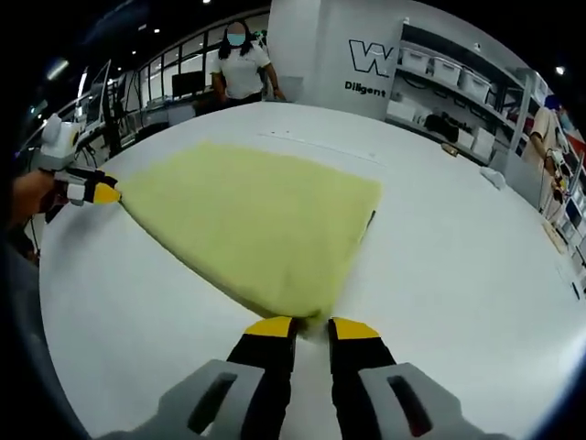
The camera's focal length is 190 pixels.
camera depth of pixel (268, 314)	11.7 cm
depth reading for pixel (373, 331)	8.6 cm
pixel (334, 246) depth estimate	15.2 cm
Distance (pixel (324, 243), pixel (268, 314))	7.0 cm
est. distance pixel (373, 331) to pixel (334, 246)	7.8 cm
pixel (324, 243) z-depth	15.4 cm
